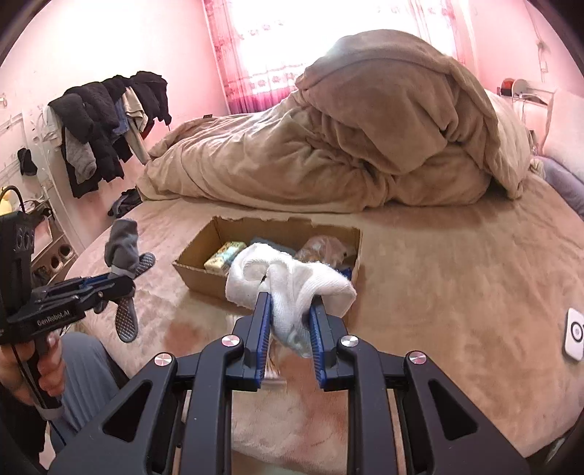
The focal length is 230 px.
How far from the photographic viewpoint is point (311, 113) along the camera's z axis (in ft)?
1.52

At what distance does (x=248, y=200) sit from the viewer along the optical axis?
0.54 meters

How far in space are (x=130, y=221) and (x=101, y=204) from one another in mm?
1889

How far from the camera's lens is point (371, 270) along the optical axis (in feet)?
1.05

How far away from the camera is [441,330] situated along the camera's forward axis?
0.21 m

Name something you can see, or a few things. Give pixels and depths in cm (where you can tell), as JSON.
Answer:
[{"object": "rack", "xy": [106, 121]}, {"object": "white sock", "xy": [292, 281], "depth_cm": 11.9}, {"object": "yellowish packet", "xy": [223, 256], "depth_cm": 34.3}, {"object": "heaped brown duvet", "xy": [347, 146], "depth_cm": 41.8}, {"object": "grey sock", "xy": [122, 247], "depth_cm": 18.6}, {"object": "tan bedspread", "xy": [456, 278], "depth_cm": 26.6}]

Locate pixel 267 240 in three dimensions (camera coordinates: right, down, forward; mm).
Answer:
(-34, 2, 361)

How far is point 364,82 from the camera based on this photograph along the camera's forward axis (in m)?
0.27

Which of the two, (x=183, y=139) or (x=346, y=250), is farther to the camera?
(x=183, y=139)

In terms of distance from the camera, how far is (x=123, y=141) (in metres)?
1.33

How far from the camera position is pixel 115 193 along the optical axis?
5.018 feet

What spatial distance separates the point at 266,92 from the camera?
2437 mm

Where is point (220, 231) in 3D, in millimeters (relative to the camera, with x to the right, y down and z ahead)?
(-124, -15, 396)

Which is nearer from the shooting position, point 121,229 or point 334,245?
point 121,229

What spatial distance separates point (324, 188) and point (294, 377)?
0.37 meters

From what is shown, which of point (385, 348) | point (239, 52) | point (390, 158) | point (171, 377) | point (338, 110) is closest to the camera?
point (171, 377)

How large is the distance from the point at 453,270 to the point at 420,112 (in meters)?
0.26

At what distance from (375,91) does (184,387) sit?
15.38 inches
